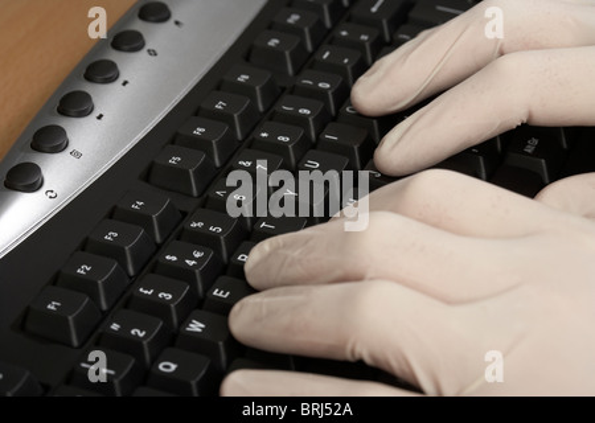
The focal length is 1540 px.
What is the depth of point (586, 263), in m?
0.382
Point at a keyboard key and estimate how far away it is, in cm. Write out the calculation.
Pixel: (62, 316)
Edges: (27, 312), (98, 321)
Span in pixels = sqrt((98 - 27)^2 + (321 - 312)^2) = 72 px
Actual span: about 1.8 cm
Distance from the camera = focal length * actual span / span in pixels = 1540 * 1.8 / 72 = 38.5 cm
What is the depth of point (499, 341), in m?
0.365
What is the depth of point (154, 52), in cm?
45.0
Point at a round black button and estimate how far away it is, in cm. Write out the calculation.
Pixel: (24, 177)
Edges: (4, 180), (42, 176)
Span in pixels = sqrt((42 - 4)^2 + (180 - 176)^2) = 38 px
Actual span: about 1.0 cm
Distance from the camera = focal length * actual span / span in pixels = 1540 * 1.0 / 38 = 40.5 cm
